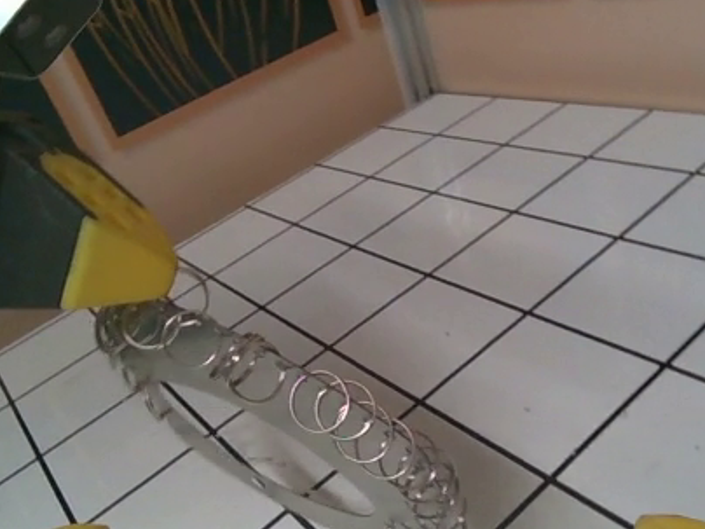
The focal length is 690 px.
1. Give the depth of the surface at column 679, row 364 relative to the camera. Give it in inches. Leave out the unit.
14.8
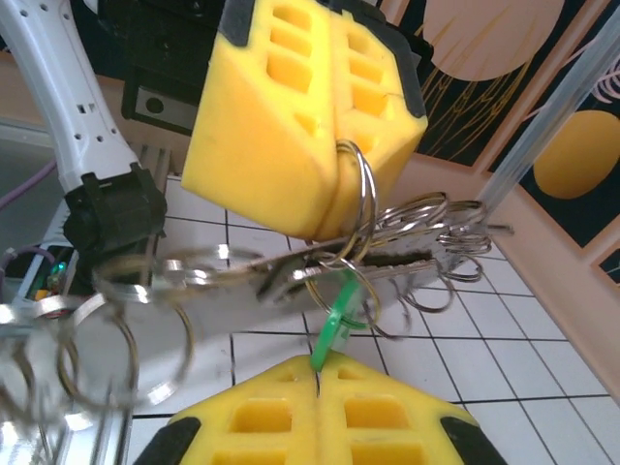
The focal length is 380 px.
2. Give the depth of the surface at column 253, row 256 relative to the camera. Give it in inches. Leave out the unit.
22.1
